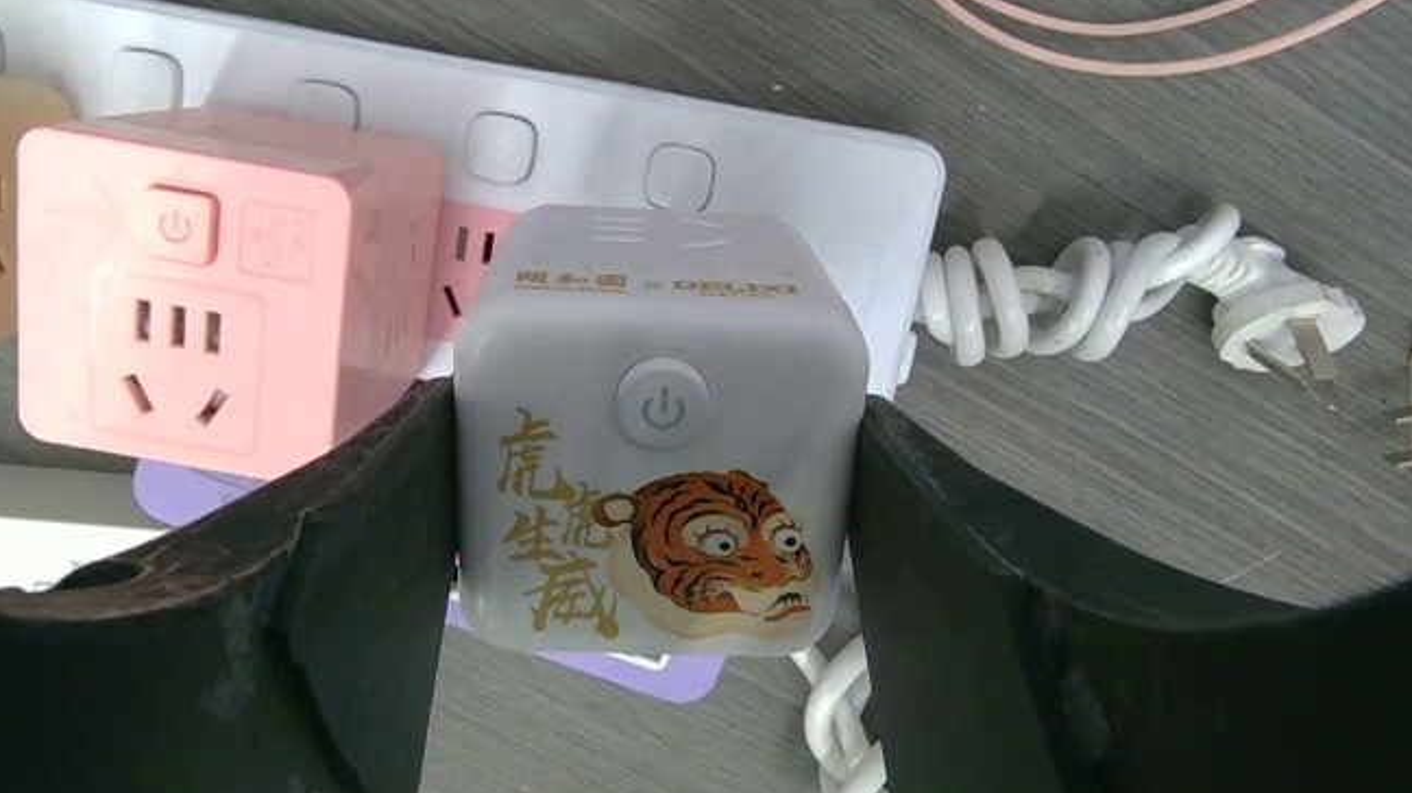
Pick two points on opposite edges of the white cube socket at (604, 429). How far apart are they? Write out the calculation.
Actual size ≈ 5.4 cm
Opposite edges: (459, 427), (855, 435)
Size in the image = √((855 − 459)² + (435 − 427)²) = 396 px
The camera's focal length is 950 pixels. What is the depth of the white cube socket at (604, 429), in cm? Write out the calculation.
Depth = focal length × actual size / size in the image = 950 × 5.4 / 396 = 13.0 cm
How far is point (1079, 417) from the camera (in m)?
0.261
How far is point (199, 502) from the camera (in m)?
0.238
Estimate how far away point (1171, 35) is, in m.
0.238
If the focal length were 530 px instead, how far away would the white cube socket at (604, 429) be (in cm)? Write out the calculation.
Depth = focal length × actual size / size in the image = 530 × 5.4 / 396 = 7.2 cm
